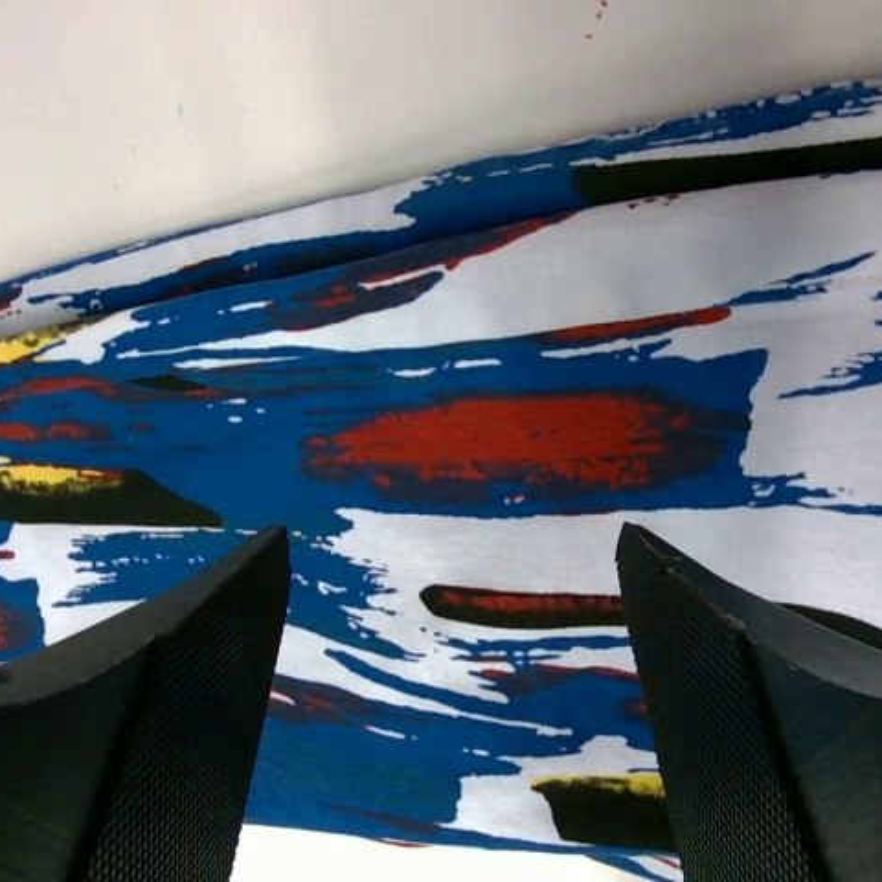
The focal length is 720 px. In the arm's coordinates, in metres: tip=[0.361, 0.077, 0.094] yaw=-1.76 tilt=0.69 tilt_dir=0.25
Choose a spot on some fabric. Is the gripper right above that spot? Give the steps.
Fabric: at (746, 331)
Where the gripper would land: (528, 457)
Gap right in the image ≈ 0.057 m
Gap up in the image ≈ 0.039 m
Image right, in the arm's axes = (cos(yaw), sin(yaw)) = (cos(-1.76), sin(-1.76)) = (-0.188, -0.982)
Image up, in the arm's axes = (-sin(yaw), cos(yaw)) = (0.982, -0.188)
Move = gap right × image right + gap up × image up = 0.057 × (-0.188, -0.982) + 0.039 × (0.982, -0.188) = (0.028, -0.063) m
New position = tip + move = (0.361, 0.077) + (0.028, -0.063) = (0.389, 0.014) m
Distance to move = √(0.028² + (-0.063)²) = 0.069 m
Lined up (within 0.02 m)? 0.069 ≥ 0.02, so no
